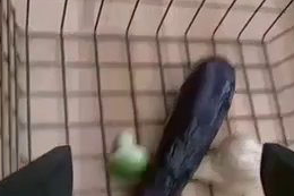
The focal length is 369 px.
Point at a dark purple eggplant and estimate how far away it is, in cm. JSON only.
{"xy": [184, 144], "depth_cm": 26.7}
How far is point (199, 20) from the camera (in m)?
0.356
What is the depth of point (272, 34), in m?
0.376
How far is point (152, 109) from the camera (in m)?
0.310
